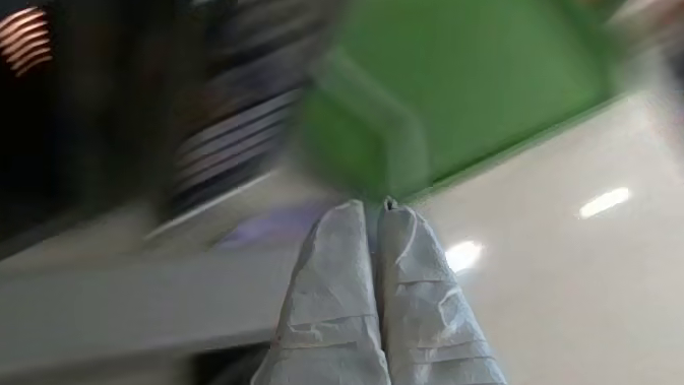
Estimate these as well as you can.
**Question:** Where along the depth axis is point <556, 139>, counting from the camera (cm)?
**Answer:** 65.4 centimeters

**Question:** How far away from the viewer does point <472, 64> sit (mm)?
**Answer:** 652 millimeters

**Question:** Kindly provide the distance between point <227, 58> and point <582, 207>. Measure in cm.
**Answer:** 42.7 centimeters

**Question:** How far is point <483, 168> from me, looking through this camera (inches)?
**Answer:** 24.1 inches

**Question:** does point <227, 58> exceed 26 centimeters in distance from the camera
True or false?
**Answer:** True

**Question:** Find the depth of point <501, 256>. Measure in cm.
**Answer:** 58.3 centimeters

